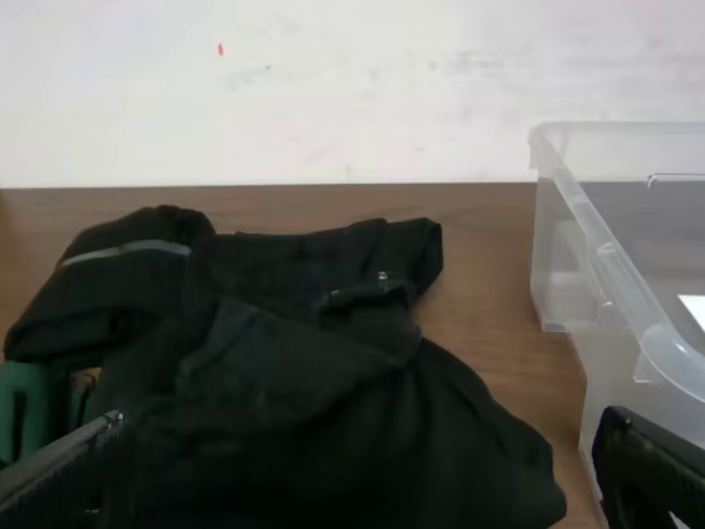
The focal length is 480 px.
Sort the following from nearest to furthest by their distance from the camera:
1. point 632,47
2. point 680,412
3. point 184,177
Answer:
point 680,412 → point 632,47 → point 184,177

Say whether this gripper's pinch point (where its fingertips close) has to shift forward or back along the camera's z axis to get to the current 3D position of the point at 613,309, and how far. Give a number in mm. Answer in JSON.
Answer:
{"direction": "forward", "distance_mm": 103}

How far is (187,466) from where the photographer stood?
22.5 cm

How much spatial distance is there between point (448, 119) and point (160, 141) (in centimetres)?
36.2

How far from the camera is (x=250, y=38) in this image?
0.54 metres

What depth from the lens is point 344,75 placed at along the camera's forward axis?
21.56 inches

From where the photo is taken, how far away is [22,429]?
232mm

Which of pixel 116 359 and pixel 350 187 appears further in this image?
pixel 350 187

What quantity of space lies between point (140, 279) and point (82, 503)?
0.998 ft

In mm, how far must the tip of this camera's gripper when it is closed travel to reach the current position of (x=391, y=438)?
148

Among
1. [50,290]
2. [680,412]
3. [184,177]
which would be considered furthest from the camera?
[184,177]

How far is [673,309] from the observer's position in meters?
0.36

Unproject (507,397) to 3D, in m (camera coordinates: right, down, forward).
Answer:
(0.101, 0.087, 0.309)

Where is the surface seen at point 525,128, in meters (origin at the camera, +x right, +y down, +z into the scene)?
(0.204, -0.161, 0.562)

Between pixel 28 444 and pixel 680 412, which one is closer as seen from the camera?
pixel 680 412

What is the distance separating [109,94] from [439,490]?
0.59 meters

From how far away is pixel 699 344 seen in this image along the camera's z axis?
0.33 m

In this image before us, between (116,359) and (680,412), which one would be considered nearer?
(680,412)

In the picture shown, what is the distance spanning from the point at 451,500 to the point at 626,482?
5.87 inches

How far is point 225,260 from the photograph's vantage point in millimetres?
366

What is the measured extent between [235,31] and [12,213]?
1.167ft

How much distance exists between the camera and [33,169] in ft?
2.12

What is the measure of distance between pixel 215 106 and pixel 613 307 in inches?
20.28

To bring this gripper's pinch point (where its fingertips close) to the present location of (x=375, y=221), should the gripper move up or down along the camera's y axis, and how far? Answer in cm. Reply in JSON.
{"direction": "up", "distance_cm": 7.0}

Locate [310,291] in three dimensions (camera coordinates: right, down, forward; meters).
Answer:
(-0.028, 0.018, 0.321)

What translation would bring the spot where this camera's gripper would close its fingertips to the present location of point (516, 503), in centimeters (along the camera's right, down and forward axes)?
(7.4, 7.4, 11.8)

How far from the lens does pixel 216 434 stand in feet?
0.77
